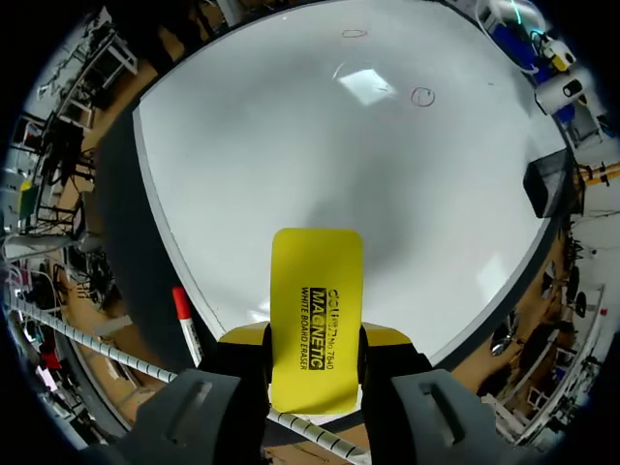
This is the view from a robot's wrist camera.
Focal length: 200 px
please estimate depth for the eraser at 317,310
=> Its depth is about 0.092 m.
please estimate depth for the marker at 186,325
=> Its depth is about 0.182 m.
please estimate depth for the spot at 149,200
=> Its depth is about 0.193 m.
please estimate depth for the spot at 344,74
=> Its depth is about 0.187 m.
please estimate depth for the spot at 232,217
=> Its depth is about 0.187 m.
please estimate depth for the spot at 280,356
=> Its depth is about 0.086 m.
